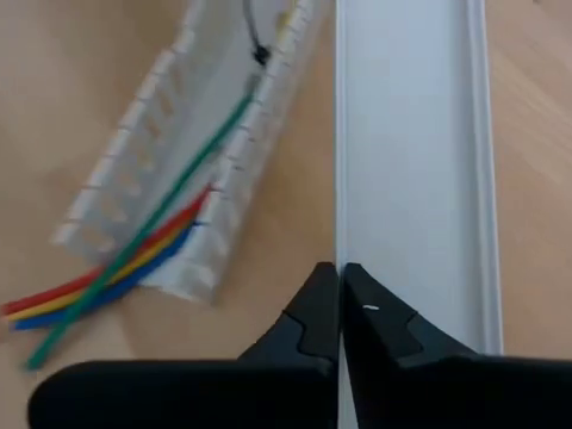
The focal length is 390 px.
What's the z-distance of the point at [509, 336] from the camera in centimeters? Roughly 17 cm.
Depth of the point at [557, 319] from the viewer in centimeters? Looks like 18 cm.
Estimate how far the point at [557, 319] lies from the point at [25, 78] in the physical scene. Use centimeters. My estimate is 31 cm.
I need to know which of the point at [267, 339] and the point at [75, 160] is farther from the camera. The point at [75, 160], by depth.
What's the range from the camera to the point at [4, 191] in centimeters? About 20 cm from the camera.
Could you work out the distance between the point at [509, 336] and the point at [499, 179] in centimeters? My estimate is 8 cm.
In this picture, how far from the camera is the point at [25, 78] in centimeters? Somewhere near 23 cm.
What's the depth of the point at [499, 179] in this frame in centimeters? The point at [499, 179] sits about 20 cm away.
